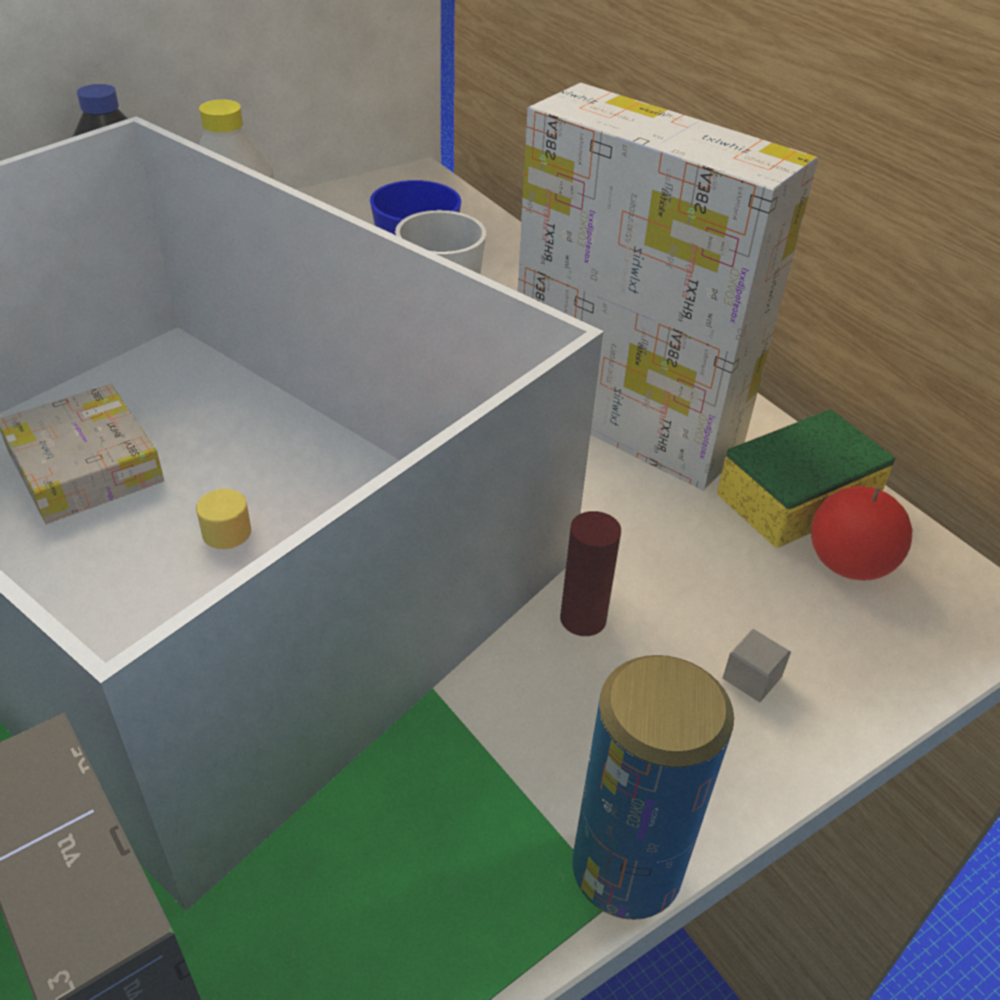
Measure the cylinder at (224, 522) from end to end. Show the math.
Real size: about 3.8 cm
Endpoints: (218, 489), (229, 548)
Size in the image = sqrt((229 - 218)^2 + (548 - 489)^2) = 60 px
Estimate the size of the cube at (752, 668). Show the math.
Real size: about 3.3 cm
Endpoints: (739, 689), (771, 640)
Size in the image = sqrt((771 - 739)^2 + (689 - 640)^2) = 59 px
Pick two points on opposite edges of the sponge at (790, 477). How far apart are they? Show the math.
Real size: about 10.2 cm
Endpoints: (736, 510), (864, 434)
Size in the image = sqrt((864 - 736)^2 + (510 - 434)^2) = 149 px
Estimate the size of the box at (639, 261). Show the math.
Real size: about 22.5 cm
Endpoints: (594, 436), (678, 113)
Size in the image = sqrt((678 - 594)^2 + (436 - 113)^2) = 334 px
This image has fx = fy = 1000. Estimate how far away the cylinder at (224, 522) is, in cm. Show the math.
Distance = focal length * real size / size in the image = 1000 * 3.8 / 60 = 63.3 cm
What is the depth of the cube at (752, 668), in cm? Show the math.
Distance = focal length * real size / size in the image = 1000 * 3.3 / 59 = 55.9 cm
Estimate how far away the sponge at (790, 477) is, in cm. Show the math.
Distance = focal length * real size / size in the image = 1000 * 10.2 / 149 = 68.5 cm
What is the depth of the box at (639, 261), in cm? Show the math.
Distance = focal length * real size / size in the image = 1000 * 22.5 / 334 = 67.4 cm
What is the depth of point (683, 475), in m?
0.695
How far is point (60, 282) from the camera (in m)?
0.708
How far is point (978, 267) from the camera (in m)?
0.630
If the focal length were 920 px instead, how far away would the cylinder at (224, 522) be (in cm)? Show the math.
Distance = focal length * real size / size in the image = 920 * 3.8 / 60 = 58.3 cm
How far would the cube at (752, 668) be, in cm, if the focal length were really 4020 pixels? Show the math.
Distance = focal length * real size / size in the image = 4020 * 3.3 / 59 = 224.8 cm
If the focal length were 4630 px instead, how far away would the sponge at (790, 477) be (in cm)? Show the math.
Distance = focal length * real size / size in the image = 4630 * 10.2 / 149 = 317.0 cm
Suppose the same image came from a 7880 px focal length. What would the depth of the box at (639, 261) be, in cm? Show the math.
Distance = focal length * real size / size in the image = 7880 * 22.5 / 334 = 530.8 cm
